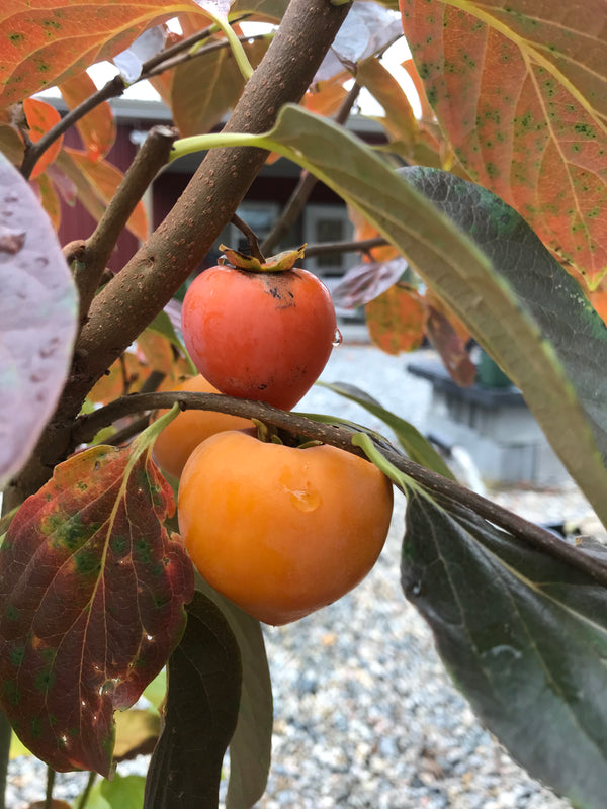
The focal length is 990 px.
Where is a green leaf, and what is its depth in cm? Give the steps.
Location: (398, 428)
Opposite edges: (317, 382), (454, 478)
Size in the image = √((454 − 317)² + (478 − 382)²) = 167 px
Actual size ≈ 6.1 cm
Distance = focal length × actual size ÷ size in the image = 990 × 6.1 ÷ 167 = 36.2 cm
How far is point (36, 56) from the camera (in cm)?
32.3
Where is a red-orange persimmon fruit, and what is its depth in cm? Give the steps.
Location: (281, 523)
Opposite edges: (180, 505), (384, 539)
Size in the image = √((384 − 180)² + (539 − 505)²) = 207 px
Actual size ≈ 5.8 cm
Distance = focal length × actual size ÷ size in the image = 990 × 5.8 ÷ 207 = 27.7 cm
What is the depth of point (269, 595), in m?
0.28
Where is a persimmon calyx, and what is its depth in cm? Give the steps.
Location: (262, 265)
Opposite edges: (220, 260), (301, 258)
Size in the image = √((301 − 220)² + (260 − 258)²) = 81 px
Actual size ≈ 2.5 cm
Distance = focal length × actual size ÷ size in the image = 990 × 2.5 ÷ 81 = 30.6 cm
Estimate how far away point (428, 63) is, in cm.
32.1
